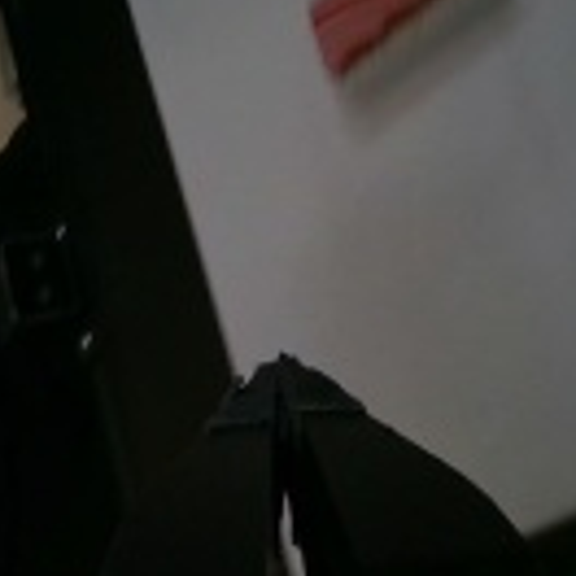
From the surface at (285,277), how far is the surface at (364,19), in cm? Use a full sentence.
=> The straight-line distance between the surface at (285,277) and the surface at (364,19) is 10.9 centimeters.
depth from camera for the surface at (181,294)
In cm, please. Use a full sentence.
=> The distance from the camera to the surface at (181,294) is 41.1 centimeters.
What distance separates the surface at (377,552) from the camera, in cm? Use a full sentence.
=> In camera coordinates, the surface at (377,552) has a depth of 8.0 centimeters.
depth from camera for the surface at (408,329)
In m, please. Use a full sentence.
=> The z-distance from the camera to the surface at (408,329) is 0.326 meters.
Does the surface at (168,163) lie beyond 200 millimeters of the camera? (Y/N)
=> Y
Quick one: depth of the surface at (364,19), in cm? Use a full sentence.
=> The depth of the surface at (364,19) is 30.9 centimeters.
